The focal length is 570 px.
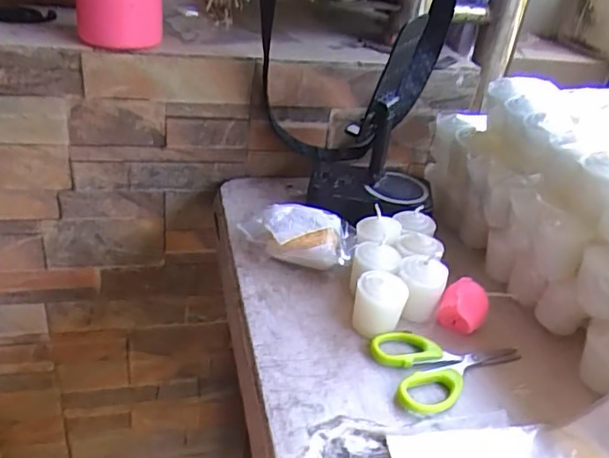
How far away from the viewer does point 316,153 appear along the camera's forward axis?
0.637 meters

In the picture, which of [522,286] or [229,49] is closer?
[522,286]

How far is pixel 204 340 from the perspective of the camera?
2.552ft

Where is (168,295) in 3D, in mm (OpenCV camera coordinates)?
(-174, 85, 726)

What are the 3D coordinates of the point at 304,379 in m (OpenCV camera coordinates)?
(0.000, 0.103, 0.389)

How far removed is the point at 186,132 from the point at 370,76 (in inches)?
8.24

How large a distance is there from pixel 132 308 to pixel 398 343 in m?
0.419

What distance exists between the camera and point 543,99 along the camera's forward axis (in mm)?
493

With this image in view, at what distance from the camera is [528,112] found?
48.2cm

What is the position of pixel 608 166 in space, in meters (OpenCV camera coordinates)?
(0.217, -0.044, 0.404)

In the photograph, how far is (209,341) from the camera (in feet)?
2.562

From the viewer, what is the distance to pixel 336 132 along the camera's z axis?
2.075 feet

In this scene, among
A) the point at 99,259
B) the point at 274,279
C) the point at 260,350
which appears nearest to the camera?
the point at 260,350

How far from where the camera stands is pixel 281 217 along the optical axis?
50.2cm

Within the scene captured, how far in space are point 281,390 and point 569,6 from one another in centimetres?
183.4

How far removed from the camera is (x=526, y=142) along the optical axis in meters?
0.487

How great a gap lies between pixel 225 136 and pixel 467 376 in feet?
1.180

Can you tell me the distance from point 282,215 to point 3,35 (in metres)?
0.350

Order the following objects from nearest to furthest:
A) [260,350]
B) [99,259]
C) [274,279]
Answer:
1. [260,350]
2. [274,279]
3. [99,259]

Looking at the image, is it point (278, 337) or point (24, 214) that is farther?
point (24, 214)

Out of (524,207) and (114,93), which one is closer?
(524,207)

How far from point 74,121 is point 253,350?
338 mm

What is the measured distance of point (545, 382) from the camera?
0.416 m
